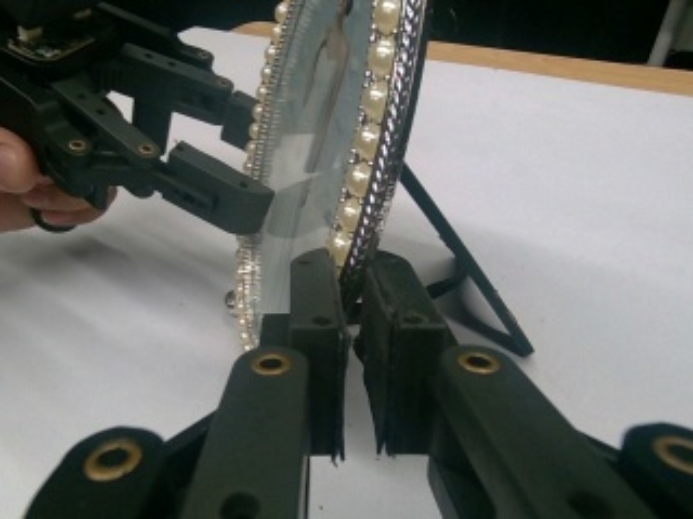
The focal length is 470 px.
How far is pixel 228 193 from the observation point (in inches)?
6.63

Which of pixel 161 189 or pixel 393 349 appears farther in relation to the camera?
pixel 161 189

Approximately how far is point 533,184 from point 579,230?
0.146 feet

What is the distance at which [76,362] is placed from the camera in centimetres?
20.8

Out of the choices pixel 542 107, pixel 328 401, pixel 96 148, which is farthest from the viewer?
pixel 542 107

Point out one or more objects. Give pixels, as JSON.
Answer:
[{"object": "thin black stand", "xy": [475, 271]}]

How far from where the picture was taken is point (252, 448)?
53mm

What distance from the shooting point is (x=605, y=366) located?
0.194 metres

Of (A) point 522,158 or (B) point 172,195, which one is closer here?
(B) point 172,195

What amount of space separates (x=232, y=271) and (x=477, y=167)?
16.6 centimetres

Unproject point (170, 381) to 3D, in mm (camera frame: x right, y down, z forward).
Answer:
(-77, 53, 198)

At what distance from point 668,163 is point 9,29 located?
342 mm

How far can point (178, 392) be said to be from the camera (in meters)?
0.194

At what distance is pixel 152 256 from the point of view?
0.855 ft

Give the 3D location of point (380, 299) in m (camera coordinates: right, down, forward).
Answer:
(0.006, 0.007, 0.087)

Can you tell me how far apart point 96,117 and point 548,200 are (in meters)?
0.234

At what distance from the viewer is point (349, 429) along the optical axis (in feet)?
0.586

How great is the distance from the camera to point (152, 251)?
264 millimetres
